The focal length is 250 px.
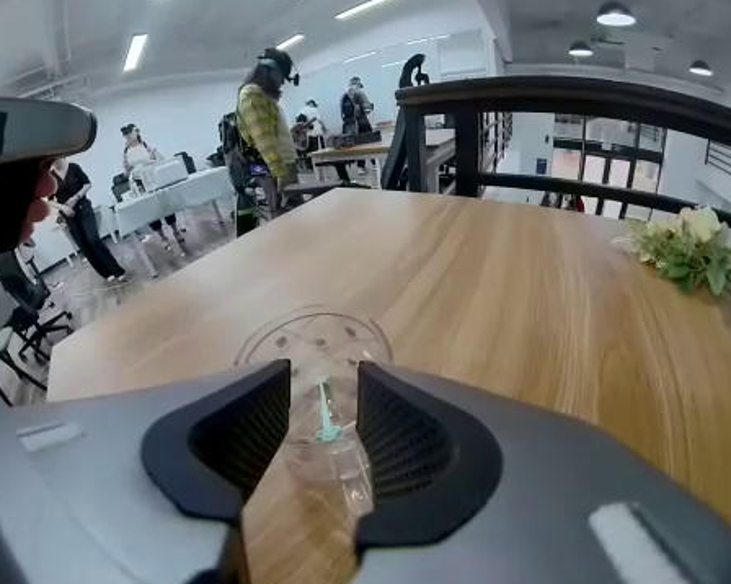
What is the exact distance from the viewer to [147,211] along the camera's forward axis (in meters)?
1.846

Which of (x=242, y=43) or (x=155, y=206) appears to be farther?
(x=242, y=43)

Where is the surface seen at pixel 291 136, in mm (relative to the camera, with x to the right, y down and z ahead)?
(-441, -948, 1267)

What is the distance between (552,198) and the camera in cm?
601.1

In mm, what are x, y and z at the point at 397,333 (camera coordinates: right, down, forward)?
(34, 45, 268)

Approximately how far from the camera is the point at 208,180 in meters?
2.180

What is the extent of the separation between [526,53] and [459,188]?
7.169m

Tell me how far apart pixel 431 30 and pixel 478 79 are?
204.42 inches

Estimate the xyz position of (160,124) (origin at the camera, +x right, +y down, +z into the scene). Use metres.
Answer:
(-4.242, -3.375, 3.314)

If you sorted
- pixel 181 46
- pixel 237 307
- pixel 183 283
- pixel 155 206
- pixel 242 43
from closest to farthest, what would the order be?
pixel 237 307 → pixel 183 283 → pixel 155 206 → pixel 181 46 → pixel 242 43

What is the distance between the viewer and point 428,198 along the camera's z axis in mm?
573

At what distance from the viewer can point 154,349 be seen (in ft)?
0.870

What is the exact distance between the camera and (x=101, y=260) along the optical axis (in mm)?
2026

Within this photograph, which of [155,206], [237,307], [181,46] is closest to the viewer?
[237,307]

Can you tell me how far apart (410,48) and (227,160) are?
16.163 ft

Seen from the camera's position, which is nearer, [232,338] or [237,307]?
[232,338]

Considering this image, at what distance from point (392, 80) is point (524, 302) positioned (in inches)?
227.74

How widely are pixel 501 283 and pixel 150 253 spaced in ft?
13.764

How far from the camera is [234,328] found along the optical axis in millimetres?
294

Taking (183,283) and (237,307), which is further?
(183,283)

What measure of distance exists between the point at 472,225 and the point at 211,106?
255.24 inches

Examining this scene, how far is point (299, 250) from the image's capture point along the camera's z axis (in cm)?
43.9

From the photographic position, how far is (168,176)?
1.815 meters
